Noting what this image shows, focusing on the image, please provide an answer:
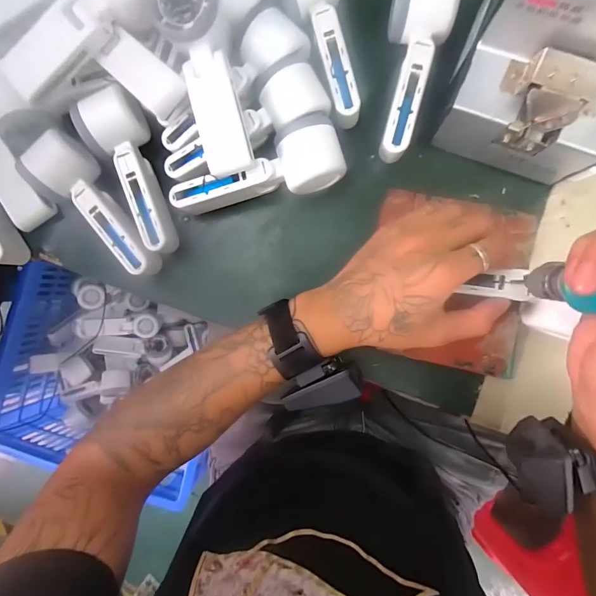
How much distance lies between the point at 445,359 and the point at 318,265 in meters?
0.148

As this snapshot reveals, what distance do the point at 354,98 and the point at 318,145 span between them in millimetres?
54

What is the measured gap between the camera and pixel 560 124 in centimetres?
27.6

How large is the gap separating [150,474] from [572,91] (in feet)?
1.388

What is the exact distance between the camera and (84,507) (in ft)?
0.847

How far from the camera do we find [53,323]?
0.812 m

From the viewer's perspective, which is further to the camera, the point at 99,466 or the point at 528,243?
the point at 528,243

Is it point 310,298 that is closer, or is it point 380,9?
point 310,298

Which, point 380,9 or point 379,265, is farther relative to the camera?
point 380,9

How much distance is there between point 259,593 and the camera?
243 millimetres

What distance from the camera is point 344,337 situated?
0.946 ft

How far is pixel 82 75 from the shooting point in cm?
35.1

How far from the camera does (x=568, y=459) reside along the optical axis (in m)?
0.231

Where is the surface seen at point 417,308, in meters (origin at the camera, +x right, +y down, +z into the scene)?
(0.085, 0.007, 0.265)

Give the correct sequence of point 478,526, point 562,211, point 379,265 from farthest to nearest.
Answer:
1. point 478,526
2. point 562,211
3. point 379,265

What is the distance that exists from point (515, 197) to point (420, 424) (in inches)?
12.27

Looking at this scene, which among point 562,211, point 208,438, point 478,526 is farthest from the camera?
point 478,526

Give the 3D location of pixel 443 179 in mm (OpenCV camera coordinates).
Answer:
(145, -119, 368)

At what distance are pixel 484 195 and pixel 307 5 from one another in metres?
0.246

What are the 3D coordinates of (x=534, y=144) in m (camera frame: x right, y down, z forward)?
(0.190, -0.124, 0.296)

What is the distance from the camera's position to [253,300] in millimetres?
390

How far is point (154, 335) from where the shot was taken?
803mm

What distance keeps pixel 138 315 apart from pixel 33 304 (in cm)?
19.6
